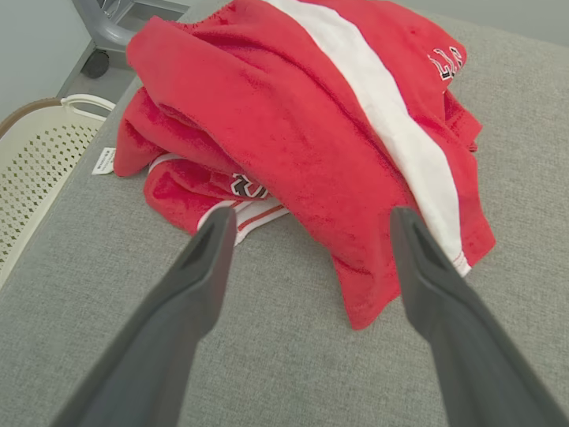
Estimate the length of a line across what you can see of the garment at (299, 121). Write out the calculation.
Real size ~ 26.8 cm
Opposite edges: (141, 30), (490, 231)
Size in pixels = sqrt((490 - 141)**2 + (231 - 30)**2) = 403 px
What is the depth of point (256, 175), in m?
0.195
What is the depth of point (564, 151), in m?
0.303
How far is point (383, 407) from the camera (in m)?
0.219
